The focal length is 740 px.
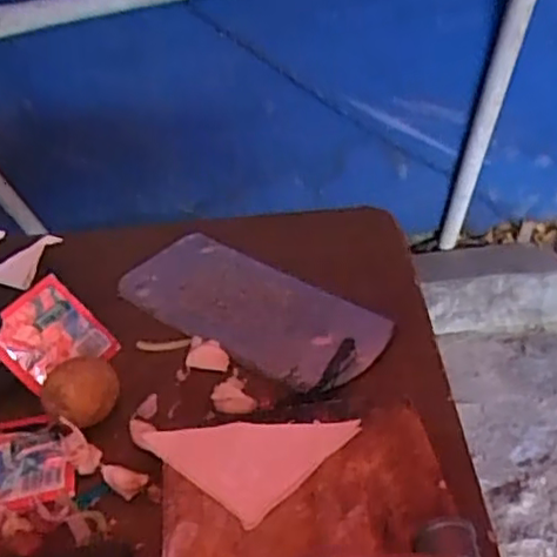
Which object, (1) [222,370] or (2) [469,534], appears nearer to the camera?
(2) [469,534]

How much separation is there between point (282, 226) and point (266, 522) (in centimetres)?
35.8

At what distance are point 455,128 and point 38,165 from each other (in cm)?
82.4

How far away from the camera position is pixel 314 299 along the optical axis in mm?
607

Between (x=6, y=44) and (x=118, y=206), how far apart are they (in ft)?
1.40

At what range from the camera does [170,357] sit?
560 millimetres

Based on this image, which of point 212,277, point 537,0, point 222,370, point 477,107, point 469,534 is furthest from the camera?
point 477,107

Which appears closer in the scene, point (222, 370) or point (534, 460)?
point (222, 370)

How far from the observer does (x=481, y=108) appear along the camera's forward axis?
4.711ft

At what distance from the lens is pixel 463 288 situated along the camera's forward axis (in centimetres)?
168.0

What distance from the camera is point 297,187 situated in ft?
5.24

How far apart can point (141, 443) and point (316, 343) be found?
0.490 ft

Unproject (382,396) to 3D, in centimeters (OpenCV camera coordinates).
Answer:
(6.9, 7.9, 49.5)

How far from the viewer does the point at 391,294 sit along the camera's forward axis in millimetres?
609

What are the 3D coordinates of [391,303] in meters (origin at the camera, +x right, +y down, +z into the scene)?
(0.090, 0.020, 0.590)

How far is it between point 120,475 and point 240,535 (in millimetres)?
91

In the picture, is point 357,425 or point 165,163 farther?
point 165,163

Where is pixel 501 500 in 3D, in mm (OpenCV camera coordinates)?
(410, 408, 1363)

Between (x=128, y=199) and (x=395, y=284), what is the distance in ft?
3.46

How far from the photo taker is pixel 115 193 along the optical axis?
1557mm

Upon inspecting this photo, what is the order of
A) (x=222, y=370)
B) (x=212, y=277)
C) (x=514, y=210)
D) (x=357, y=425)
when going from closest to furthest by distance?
(x=357, y=425) < (x=222, y=370) < (x=212, y=277) < (x=514, y=210)

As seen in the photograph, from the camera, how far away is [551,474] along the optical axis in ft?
4.63

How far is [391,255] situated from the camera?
664mm
